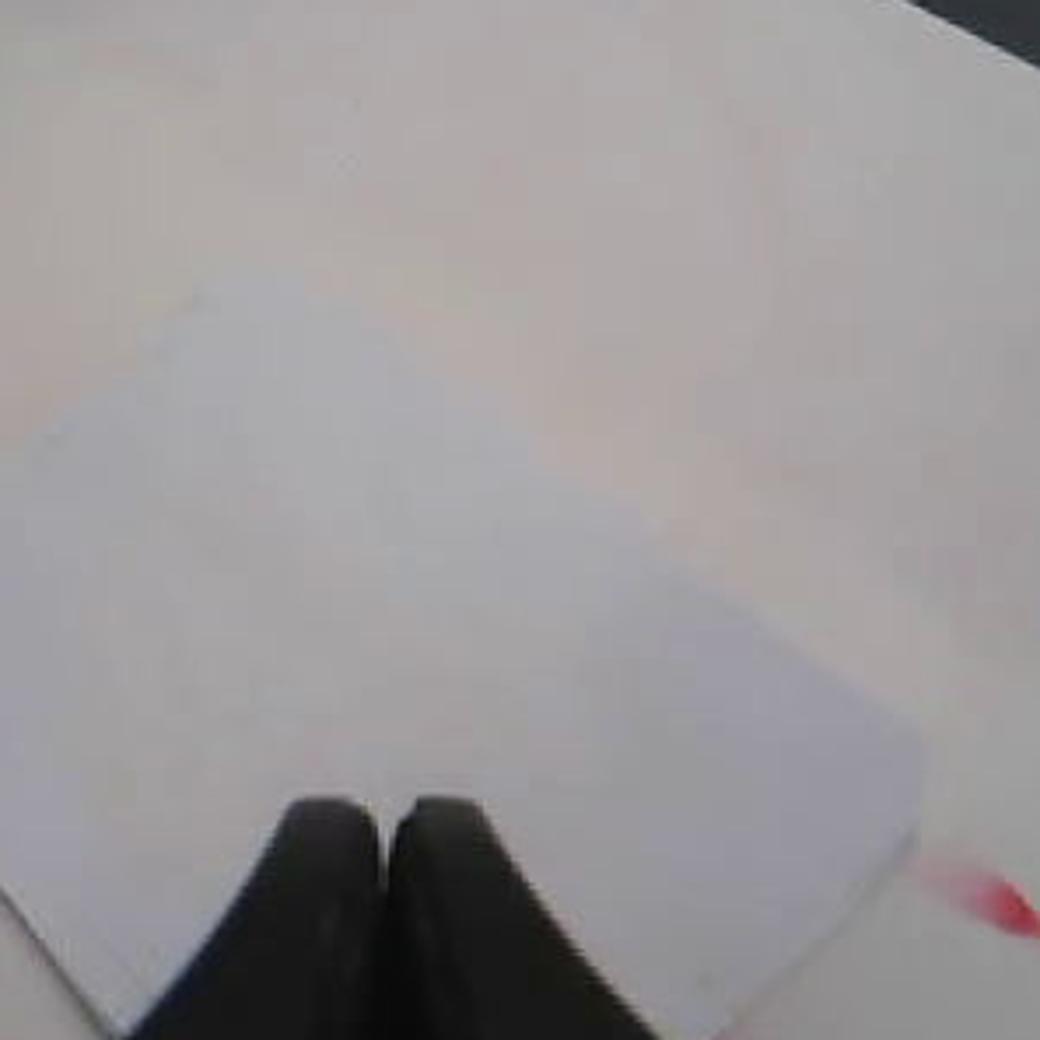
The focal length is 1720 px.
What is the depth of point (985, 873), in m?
0.50
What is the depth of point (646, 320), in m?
0.64
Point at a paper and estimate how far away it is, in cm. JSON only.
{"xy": [285, 576], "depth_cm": 57.9}
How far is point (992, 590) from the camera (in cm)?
55.2
